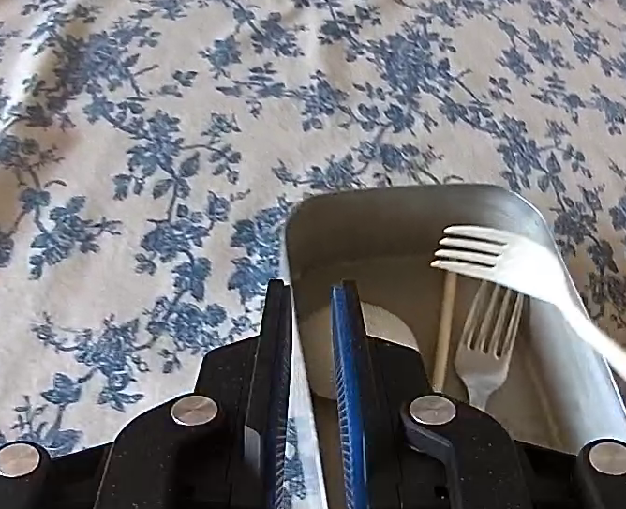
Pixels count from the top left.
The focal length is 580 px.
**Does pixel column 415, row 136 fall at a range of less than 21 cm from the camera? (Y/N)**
N

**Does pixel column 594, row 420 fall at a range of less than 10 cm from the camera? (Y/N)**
N

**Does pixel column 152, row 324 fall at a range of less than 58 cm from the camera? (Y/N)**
Y

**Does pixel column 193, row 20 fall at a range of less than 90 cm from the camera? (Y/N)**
Y

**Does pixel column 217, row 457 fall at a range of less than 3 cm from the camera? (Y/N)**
N

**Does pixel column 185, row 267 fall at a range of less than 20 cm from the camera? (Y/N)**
N

